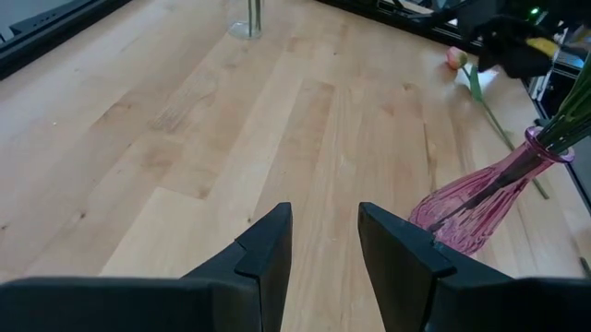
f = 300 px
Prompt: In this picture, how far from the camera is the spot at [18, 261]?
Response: The spot at [18, 261] lies at roughly 8.8 in from the camera.

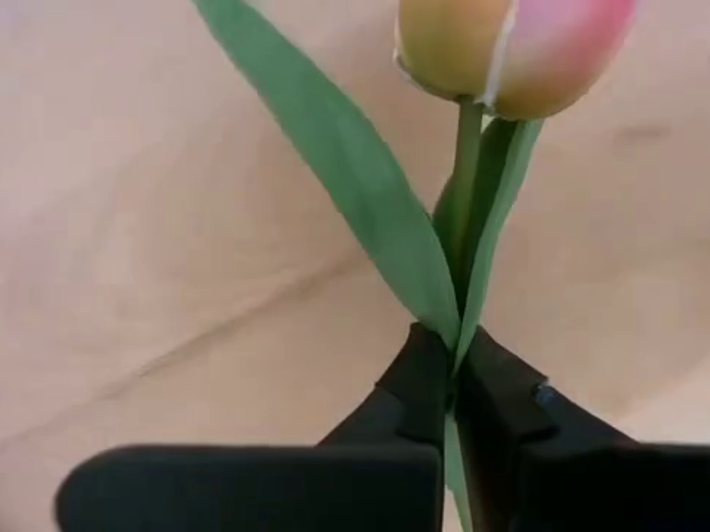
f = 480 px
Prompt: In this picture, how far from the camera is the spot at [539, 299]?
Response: The spot at [539, 299] lies at roughly 5.6 in from the camera.

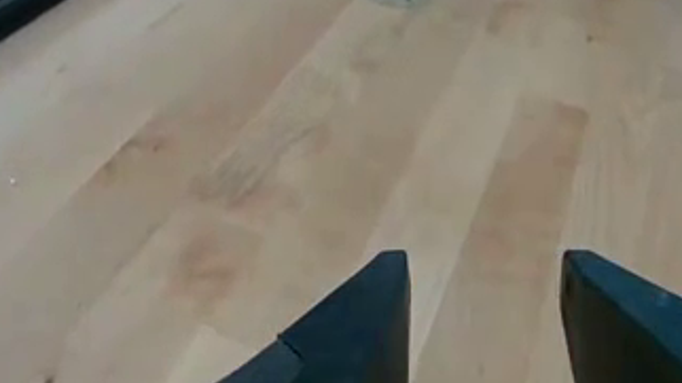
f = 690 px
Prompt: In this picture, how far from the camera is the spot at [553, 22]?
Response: The spot at [553, 22] lies at roughly 21.0 in from the camera.

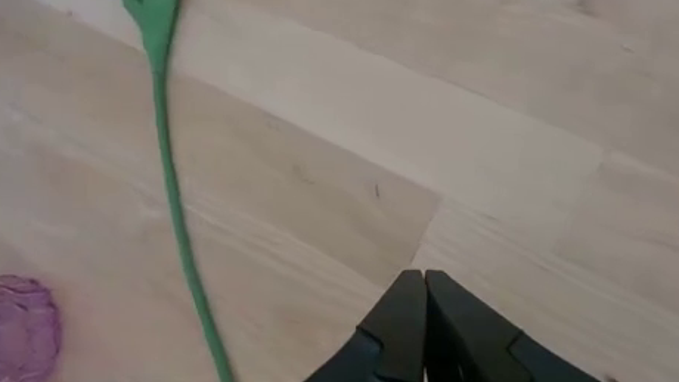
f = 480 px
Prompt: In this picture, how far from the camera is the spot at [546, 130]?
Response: The spot at [546, 130] lies at roughly 7.5 in from the camera.

